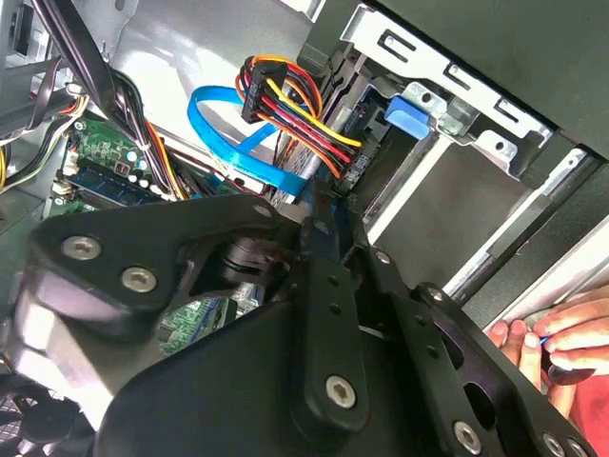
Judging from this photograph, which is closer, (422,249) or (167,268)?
(167,268)

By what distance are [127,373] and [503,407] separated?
86mm

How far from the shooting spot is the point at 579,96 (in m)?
0.122

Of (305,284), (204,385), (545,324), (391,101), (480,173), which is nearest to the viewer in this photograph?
(204,385)

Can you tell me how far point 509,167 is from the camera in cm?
14.9

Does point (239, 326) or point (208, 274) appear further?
point (208, 274)

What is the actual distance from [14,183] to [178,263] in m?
0.297

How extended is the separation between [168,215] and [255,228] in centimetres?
2.4

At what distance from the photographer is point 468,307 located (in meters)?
0.165

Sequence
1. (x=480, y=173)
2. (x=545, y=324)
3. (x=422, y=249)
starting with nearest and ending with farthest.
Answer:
(x=480, y=173), (x=422, y=249), (x=545, y=324)

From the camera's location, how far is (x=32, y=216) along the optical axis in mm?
317

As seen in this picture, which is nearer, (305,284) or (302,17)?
(305,284)

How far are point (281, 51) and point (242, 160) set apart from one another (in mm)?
161

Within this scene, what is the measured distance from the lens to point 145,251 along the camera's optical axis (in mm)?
78

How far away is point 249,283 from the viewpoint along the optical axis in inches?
4.42

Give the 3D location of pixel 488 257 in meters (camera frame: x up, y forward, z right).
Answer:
(-0.014, 0.161, 0.080)

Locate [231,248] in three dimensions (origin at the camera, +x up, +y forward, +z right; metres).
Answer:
(-0.007, 0.108, -0.020)

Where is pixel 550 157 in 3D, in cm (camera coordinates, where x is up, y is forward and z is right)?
(2.5, 13.5, 9.0)

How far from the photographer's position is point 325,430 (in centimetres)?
6.0

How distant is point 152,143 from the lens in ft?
0.766

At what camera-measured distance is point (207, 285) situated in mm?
106

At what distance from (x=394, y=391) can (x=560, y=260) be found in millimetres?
124

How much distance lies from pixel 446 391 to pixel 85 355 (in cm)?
6.9
